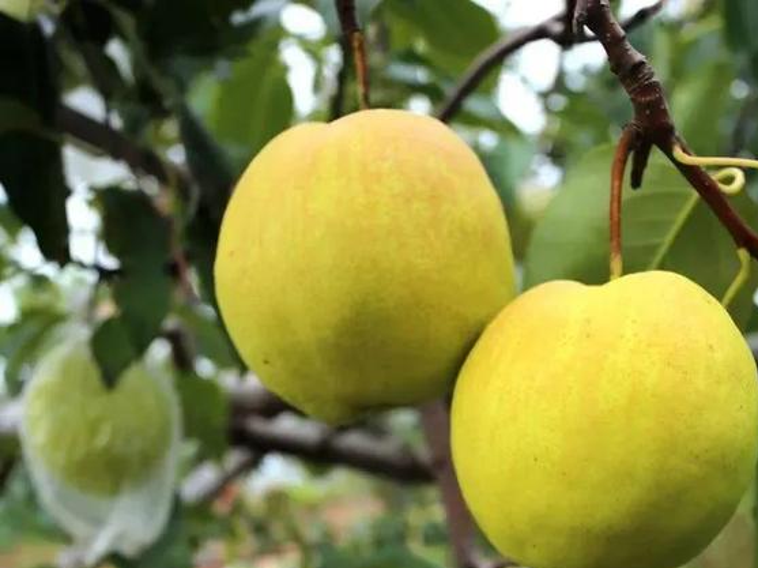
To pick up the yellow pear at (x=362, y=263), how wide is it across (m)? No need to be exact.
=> 0.08
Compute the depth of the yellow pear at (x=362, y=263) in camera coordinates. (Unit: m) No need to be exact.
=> 0.41
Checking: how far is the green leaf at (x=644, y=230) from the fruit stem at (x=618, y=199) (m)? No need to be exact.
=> 0.08
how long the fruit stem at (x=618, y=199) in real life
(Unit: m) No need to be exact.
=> 0.04
